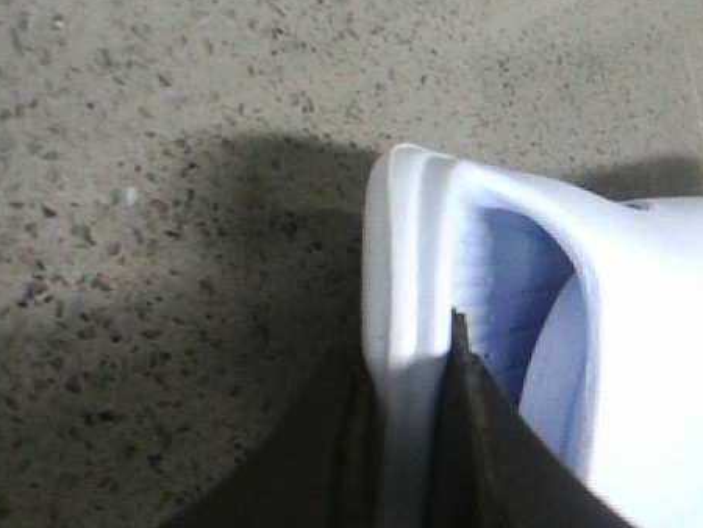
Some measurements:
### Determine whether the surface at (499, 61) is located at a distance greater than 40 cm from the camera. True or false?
False

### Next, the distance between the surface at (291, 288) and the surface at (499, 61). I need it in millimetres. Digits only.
116

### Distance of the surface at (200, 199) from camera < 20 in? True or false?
True

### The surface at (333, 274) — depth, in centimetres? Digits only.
17.9

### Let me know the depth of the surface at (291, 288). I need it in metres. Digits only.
0.169

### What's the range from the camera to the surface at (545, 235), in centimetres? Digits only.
16.5

